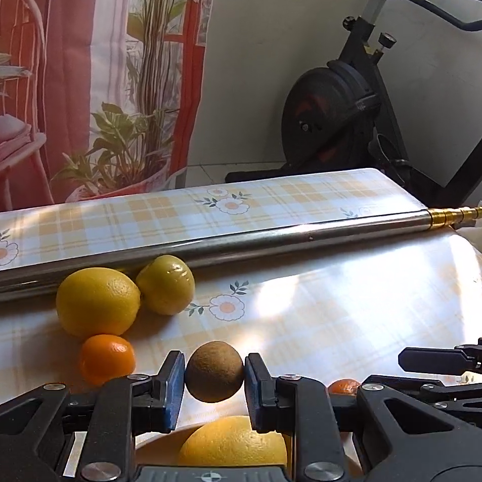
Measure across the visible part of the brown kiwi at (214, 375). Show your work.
Physical span ≈ 2.4 cm
Endpoints: (214, 341), (214, 402)
Span in the image = 402 − 341 = 61 px
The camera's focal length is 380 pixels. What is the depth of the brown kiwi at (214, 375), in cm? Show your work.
Distance = focal length × physical span / span in the image = 380 × 2.4 / 61 = 15.0 cm
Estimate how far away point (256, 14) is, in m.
1.17
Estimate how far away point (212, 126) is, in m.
1.40
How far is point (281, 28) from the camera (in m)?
1.23
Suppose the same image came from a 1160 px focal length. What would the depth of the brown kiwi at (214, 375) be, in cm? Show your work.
Distance = focal length × physical span / span in the image = 1160 × 2.4 / 61 = 45.6 cm
